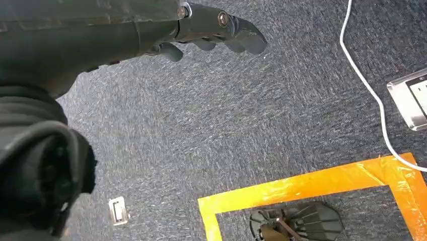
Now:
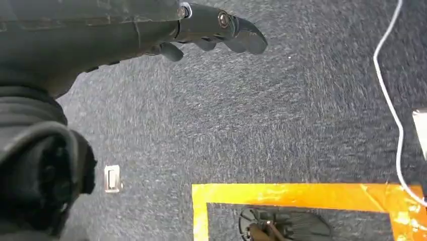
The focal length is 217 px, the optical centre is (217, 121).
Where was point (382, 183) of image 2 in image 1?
[375, 157]
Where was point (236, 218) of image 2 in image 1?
[247, 223]
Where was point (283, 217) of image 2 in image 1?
[291, 212]
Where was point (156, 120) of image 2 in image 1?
[151, 143]
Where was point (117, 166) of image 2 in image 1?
[121, 197]
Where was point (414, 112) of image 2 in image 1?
[388, 85]
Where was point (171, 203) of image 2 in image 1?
[181, 222]
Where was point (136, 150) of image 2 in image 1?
[137, 177]
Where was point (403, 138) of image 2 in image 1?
[384, 111]
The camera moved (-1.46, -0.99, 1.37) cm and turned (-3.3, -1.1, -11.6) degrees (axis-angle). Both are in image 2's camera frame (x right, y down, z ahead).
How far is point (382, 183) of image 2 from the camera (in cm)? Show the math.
Match in image 1: (375, 157)
Lens distortion: small
Corrected for the turn = (375, 157) rotated by (3.3, 1.1, 11.6) degrees = (370, 176)
Shift in x = 370 - 382 = -12 px
Pixels from centre = 370 - 217 = 153 px
Depth = (focal length * move right - pixels from centre * move ahead) / shift = (217 * (-1.46) - 153 * 1.37) / (-12) = (-316.82 - 209.61) / (-12) = -526.43 / (-12) = 43.9 cm
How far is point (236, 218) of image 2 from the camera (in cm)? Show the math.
Match in image 1: (247, 223)
Lens distortion: small
Corrected for the turn = (247, 223) rotated by (3.3, 1.1, 11.6) degrees = (231, 213)
Shift in x = 231 - 236 = -5 px, too small to triangulate
Depth ~ 63.2 cm
